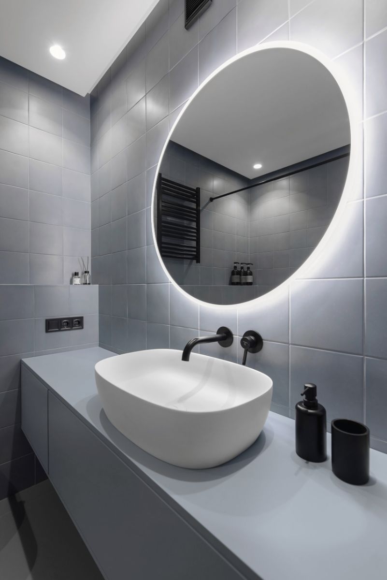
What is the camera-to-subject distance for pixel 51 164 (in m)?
1.93

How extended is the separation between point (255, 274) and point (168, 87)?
1089 mm

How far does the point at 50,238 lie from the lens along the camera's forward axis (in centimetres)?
192

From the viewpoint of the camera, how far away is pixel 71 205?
202 centimetres

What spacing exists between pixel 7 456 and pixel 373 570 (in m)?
1.93

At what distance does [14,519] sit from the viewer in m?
1.48

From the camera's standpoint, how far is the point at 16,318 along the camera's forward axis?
1.65 m

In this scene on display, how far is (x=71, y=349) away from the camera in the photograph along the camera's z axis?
6.15 feet

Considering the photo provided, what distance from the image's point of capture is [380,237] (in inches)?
28.0

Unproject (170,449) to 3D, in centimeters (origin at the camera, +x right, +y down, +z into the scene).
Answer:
(-5, 37, 63)

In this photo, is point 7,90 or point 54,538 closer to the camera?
point 54,538

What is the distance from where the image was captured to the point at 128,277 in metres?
1.67

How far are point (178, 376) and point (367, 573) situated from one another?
2.63 feet

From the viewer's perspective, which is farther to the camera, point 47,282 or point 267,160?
point 47,282

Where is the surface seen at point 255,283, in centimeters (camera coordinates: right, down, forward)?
(23, -2, 101)

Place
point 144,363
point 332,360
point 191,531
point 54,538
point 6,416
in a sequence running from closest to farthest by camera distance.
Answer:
point 191,531, point 332,360, point 144,363, point 54,538, point 6,416

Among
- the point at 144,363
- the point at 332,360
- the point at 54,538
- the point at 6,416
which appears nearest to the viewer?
the point at 332,360

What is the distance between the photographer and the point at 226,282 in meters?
1.11

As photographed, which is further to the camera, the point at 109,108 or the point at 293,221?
the point at 109,108

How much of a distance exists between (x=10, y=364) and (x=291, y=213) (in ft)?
5.72

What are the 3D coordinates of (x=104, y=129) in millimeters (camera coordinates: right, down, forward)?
(-632, -1138, 1934)

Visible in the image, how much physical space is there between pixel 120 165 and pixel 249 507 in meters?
1.82
